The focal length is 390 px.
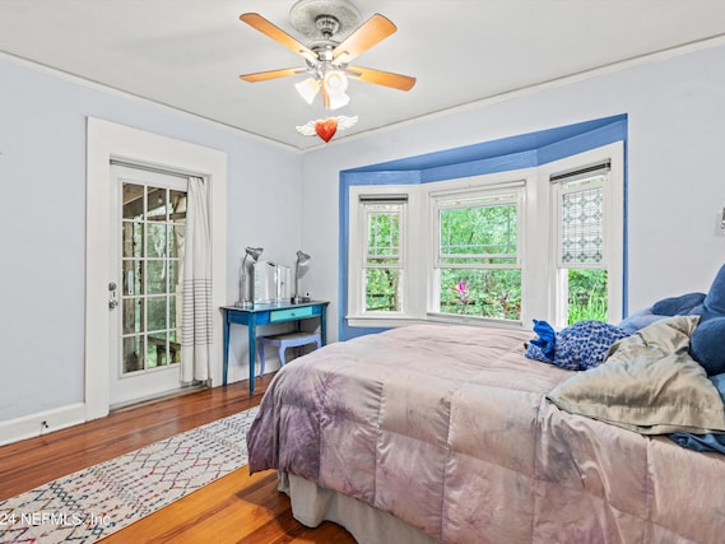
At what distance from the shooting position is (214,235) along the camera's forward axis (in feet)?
12.6

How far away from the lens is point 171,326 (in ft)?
12.2

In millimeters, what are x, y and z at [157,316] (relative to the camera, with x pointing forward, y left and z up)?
(3618, 1848, -403)

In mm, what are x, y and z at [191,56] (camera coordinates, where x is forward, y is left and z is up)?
(2614, 1114, 1412)

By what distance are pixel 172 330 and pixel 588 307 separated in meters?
3.63

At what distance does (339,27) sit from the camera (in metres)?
2.19

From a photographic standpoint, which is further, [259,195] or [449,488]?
[259,195]

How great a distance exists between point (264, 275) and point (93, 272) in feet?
5.03

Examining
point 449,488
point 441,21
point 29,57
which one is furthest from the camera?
point 29,57

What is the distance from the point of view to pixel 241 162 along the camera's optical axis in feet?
13.3

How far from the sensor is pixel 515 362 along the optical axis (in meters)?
1.77

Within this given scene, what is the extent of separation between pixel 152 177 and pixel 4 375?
5.93 ft

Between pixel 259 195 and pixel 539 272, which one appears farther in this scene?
pixel 259 195

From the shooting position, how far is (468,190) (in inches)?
150

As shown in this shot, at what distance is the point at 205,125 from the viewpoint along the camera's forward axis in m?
3.75

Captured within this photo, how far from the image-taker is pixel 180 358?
148 inches

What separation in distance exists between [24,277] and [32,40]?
1507 mm

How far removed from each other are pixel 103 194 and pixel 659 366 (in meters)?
3.60

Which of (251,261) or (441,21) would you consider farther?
(251,261)

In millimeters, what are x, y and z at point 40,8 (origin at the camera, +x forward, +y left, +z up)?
(2164, 1720, 1411)

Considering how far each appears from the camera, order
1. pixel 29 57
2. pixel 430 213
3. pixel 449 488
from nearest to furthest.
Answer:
1. pixel 449 488
2. pixel 29 57
3. pixel 430 213

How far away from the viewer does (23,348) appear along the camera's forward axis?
2.76m

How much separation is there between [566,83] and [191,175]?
10.7ft
